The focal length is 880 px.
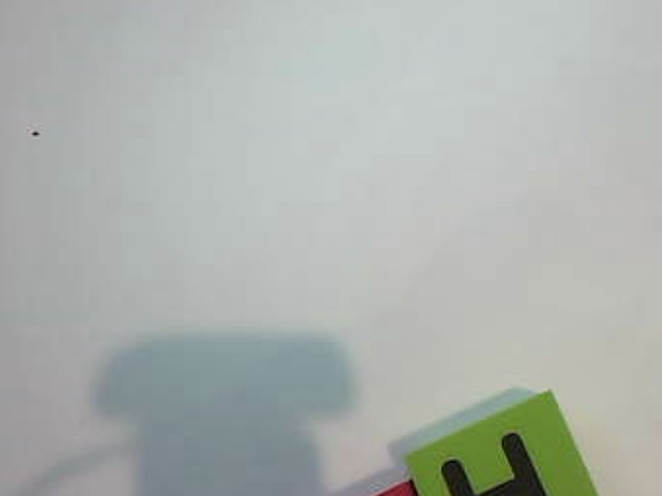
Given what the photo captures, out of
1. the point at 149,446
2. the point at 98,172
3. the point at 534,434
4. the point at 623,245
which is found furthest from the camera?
the point at 98,172

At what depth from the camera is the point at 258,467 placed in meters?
0.335

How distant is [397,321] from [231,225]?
76 millimetres

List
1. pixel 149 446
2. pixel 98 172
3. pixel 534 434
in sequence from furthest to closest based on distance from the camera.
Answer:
pixel 98 172, pixel 149 446, pixel 534 434

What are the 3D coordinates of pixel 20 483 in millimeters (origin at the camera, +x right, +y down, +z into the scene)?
(-114, 87, 352)

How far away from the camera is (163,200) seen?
1.195 feet

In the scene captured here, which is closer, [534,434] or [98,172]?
[534,434]

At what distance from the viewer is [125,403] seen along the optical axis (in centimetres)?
35.0

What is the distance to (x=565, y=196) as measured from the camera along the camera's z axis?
1.089 ft

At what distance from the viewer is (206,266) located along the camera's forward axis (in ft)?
1.165

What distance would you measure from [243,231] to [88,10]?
0.392 ft

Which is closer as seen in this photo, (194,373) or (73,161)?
(194,373)

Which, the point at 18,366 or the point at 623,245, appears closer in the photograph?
the point at 623,245

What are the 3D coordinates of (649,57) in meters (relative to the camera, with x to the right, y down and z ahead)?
(0.125, -0.075, 0.336)

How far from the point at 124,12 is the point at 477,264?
18.3cm

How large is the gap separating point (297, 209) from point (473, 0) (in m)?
0.111

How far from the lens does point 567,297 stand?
32.4cm

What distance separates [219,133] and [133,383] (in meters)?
0.103

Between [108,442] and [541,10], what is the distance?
237 mm

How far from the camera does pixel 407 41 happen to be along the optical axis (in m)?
0.357

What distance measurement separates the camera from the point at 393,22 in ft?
1.182

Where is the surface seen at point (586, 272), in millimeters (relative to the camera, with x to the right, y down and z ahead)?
(96, 9, 325)

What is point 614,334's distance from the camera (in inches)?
12.53
